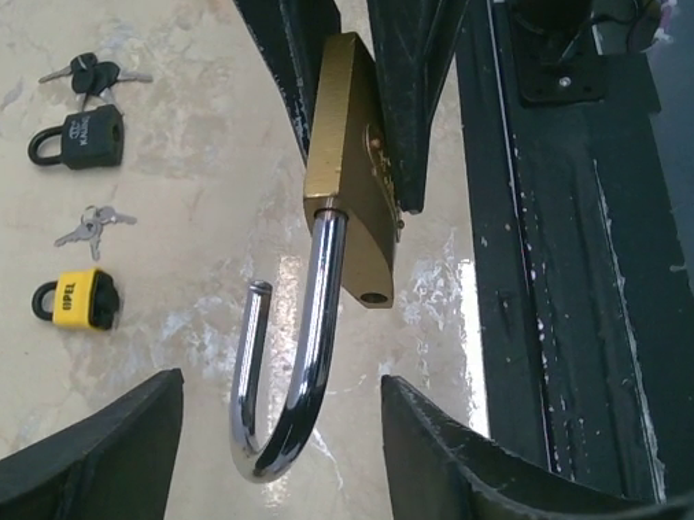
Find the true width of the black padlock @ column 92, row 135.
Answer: Just about 0.051 m.
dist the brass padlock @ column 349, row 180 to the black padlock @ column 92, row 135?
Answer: About 0.420 m.
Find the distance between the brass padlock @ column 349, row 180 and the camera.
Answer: Close to 0.124 m.
